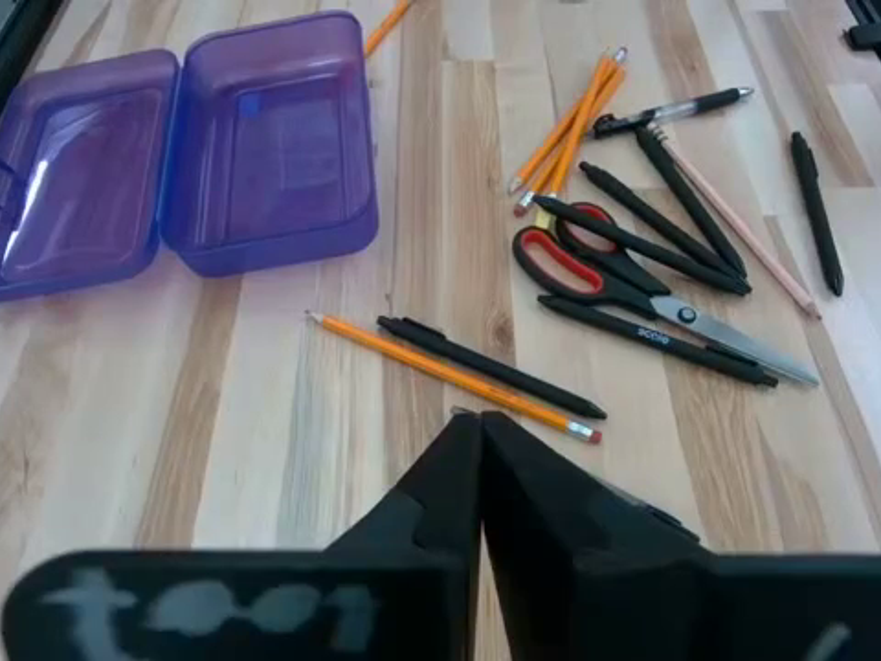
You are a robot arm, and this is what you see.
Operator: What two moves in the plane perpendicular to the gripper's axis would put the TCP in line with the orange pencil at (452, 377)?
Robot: Right by 0.002m, down by 0.084m.
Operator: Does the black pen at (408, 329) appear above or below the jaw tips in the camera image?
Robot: Above.
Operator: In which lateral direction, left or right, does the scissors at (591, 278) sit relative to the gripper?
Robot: Right.
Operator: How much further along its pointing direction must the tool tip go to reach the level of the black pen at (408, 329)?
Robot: 0.242m.
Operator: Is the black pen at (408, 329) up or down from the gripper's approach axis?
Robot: Down.
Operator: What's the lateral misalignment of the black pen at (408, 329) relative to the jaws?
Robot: Left by 0.024m.
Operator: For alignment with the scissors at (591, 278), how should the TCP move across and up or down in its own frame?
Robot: Right by 0.092m, down by 0.039m.
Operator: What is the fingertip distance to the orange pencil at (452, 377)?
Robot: 0.235m.
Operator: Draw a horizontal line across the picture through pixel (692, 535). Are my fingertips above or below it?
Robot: Above.
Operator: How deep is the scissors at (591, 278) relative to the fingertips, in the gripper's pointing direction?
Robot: 0.272m.
